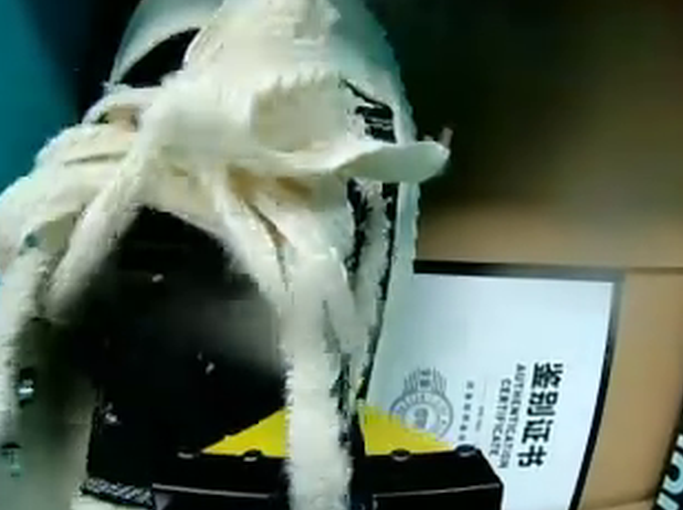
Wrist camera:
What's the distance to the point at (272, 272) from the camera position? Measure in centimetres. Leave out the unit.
8.1
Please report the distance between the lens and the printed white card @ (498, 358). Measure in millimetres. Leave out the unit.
174
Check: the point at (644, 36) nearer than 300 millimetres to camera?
Yes
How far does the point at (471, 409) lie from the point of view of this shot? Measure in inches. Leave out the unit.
6.9
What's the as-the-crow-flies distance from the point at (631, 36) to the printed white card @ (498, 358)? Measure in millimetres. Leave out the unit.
150
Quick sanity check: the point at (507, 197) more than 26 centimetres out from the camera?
No
